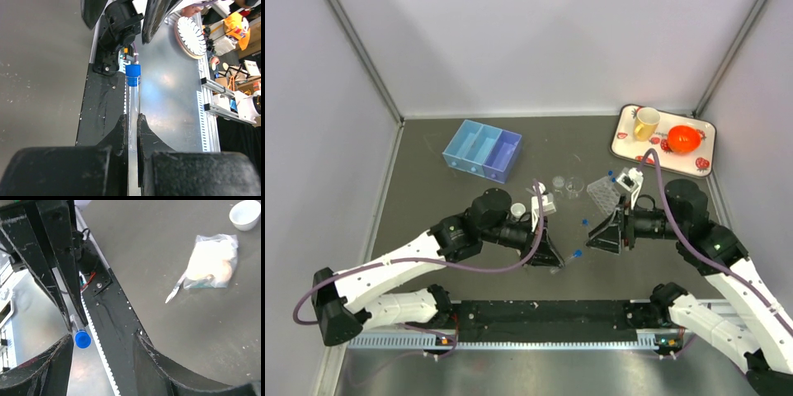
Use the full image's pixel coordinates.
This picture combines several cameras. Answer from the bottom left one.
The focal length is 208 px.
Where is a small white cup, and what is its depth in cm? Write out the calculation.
Pixel: (245, 213)
Opposite edges: (238, 202), (254, 226)
Apparent size = √((254 - 238)² + (226 - 202)²) = 29 px
True size ≈ 5.0 cm
Depth = focal length · true size / apparent size = 208 · 5.0 / 29 = 35.9 cm
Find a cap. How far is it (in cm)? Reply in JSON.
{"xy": [81, 339], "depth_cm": 17.4}
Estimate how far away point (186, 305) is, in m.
0.409
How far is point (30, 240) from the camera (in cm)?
16.3
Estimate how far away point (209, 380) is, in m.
0.073
